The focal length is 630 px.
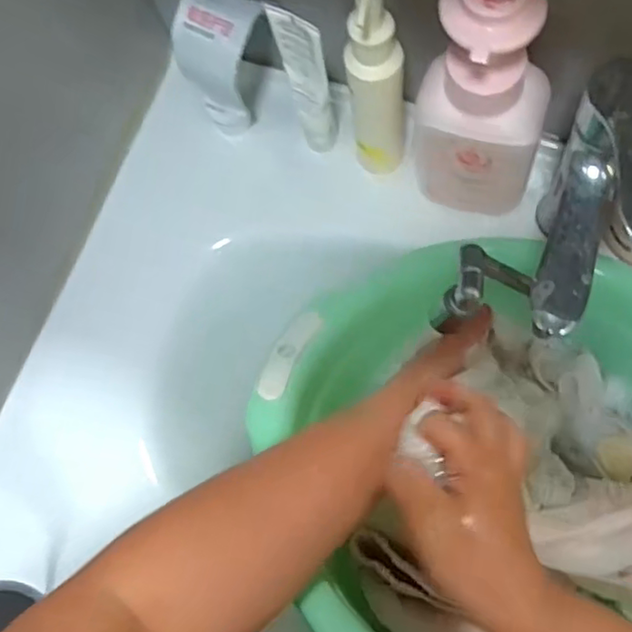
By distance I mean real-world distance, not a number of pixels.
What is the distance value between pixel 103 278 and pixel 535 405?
0.38 meters

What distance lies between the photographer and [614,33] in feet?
1.51

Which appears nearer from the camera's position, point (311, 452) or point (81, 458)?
point (311, 452)

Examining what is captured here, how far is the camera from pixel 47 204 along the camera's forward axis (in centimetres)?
62.7

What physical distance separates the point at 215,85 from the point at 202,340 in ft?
0.69

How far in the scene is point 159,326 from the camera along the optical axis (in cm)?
57.2

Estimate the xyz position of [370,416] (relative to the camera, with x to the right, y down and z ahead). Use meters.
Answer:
(0.033, 0.059, 0.360)

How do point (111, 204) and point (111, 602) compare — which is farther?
point (111, 204)

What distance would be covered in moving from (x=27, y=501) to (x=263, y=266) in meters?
0.27

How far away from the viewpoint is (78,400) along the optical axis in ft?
1.81

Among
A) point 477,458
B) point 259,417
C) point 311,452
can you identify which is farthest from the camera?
point 259,417

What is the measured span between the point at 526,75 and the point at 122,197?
0.36 meters

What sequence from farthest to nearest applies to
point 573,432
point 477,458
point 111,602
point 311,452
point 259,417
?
1. point 573,432
2. point 259,417
3. point 311,452
4. point 477,458
5. point 111,602

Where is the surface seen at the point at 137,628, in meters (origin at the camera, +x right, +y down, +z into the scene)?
(-0.074, 0.131, 0.262)

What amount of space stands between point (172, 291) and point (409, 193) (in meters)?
0.23

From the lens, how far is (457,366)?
0.40 m

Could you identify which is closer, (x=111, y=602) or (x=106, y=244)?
(x=111, y=602)

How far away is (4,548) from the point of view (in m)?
0.51

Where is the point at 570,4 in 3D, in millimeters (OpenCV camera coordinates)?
(188, -227, 464)

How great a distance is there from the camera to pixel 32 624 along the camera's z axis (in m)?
0.26

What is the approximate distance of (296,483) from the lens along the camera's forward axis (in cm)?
32.3

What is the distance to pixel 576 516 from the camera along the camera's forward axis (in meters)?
0.42

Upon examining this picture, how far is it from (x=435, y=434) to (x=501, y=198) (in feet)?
0.86
